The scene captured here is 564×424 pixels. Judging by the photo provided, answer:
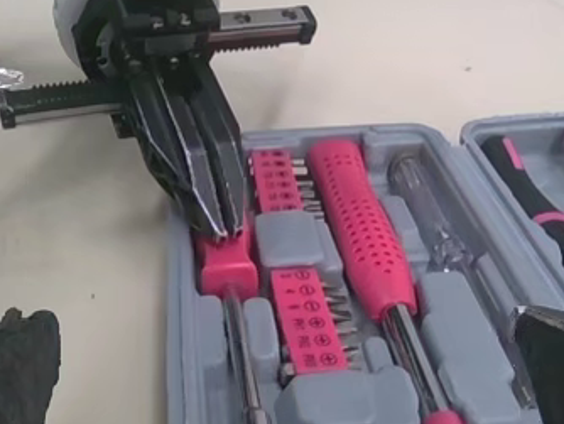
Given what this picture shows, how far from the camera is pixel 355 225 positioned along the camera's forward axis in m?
0.239

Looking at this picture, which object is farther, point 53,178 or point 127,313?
point 53,178

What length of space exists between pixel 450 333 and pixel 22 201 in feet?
0.582

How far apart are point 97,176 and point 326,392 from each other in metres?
0.154

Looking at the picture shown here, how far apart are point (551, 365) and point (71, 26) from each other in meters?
0.212

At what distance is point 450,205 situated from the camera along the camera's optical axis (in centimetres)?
25.5

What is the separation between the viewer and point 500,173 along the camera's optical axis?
0.273m

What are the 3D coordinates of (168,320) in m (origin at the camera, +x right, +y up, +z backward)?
(-0.038, -0.036, -0.214)

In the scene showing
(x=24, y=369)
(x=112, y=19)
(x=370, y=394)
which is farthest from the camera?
(x=112, y=19)

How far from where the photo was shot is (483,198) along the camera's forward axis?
25.4 centimetres

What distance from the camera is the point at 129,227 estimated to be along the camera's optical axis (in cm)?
25.4

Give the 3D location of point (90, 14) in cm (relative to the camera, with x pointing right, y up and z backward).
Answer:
(-6.9, 7.0, -23.8)

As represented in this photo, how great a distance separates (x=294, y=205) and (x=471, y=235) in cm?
6.4

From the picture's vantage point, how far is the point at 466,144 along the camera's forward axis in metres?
0.284

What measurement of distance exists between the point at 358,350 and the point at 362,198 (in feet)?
0.227

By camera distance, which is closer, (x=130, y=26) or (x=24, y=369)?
(x=24, y=369)

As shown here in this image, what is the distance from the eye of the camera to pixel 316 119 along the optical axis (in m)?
0.338

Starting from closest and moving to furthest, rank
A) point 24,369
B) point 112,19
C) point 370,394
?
point 24,369, point 370,394, point 112,19

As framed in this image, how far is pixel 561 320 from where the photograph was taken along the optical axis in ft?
0.299

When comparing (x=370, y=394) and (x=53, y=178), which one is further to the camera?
(x=53, y=178)

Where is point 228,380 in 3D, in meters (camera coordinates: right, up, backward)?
(-0.016, -0.050, -0.193)

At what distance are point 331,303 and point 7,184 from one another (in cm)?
15.4

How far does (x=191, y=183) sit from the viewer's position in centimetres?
23.1
